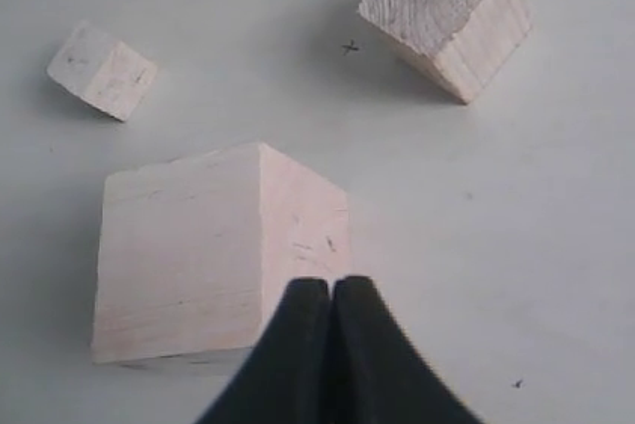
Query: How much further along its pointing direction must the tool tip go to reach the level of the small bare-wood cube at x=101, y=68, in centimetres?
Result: 30.3
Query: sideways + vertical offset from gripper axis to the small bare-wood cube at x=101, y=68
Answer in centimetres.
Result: left: 12.1 and down: 4.2
